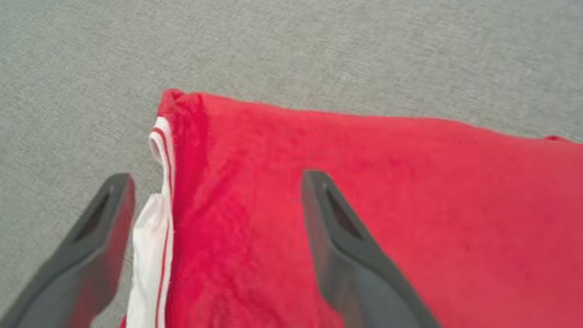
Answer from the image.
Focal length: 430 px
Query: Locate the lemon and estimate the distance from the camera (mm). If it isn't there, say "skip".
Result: skip
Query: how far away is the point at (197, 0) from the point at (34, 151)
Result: The 3D distance between the point at (34, 151) and the point at (197, 0) comes to 175 millimetres.
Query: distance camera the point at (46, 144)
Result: Relative to the camera, the point at (46, 144) sits at a depth of 281 millimetres.
